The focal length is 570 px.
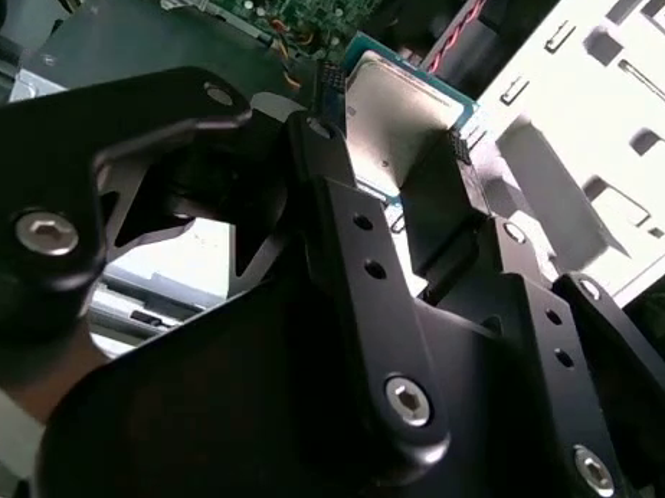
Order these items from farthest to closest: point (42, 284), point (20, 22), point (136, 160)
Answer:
point (20, 22) → point (136, 160) → point (42, 284)

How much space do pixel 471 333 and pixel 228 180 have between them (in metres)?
0.05

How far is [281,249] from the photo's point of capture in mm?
103

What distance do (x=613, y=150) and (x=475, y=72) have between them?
25.7 centimetres

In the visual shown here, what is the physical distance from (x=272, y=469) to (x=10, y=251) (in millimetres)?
38

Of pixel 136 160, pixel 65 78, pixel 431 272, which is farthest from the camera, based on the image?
pixel 65 78

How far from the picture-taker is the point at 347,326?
7.3 centimetres

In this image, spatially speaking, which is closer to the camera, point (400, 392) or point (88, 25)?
point (400, 392)

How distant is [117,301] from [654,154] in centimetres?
36.9

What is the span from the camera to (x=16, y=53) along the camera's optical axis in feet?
1.12

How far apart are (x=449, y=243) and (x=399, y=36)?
13.5 centimetres

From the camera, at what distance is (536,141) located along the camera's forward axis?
38.2 cm

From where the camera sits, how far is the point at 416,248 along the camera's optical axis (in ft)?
0.47

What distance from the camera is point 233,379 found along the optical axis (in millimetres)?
69

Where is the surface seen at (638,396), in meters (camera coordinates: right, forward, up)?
(0.057, 0.105, -0.027)

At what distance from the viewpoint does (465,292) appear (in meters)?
0.12

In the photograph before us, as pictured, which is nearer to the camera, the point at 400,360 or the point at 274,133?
the point at 400,360

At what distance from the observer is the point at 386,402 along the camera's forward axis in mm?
66

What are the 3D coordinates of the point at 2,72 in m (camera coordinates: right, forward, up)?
(-0.202, 0.346, 0.108)

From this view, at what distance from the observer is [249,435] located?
64 millimetres

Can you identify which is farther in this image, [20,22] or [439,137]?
[20,22]

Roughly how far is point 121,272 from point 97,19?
0.11m

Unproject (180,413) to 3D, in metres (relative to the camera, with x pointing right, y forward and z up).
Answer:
(-0.016, 0.063, -0.018)
